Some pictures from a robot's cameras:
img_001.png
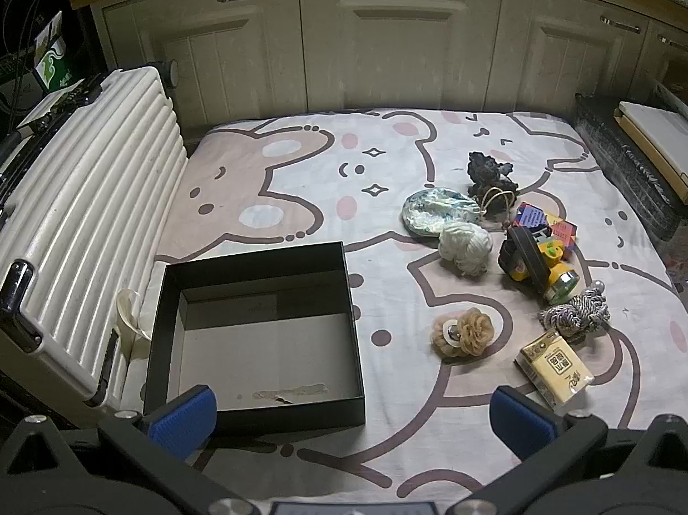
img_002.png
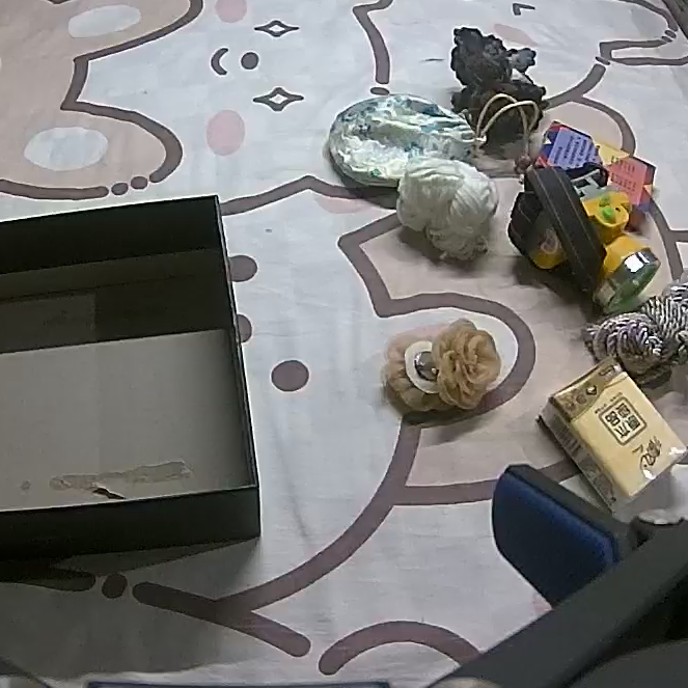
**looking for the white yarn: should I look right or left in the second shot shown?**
right

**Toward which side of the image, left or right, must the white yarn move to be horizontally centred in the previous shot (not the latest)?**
left

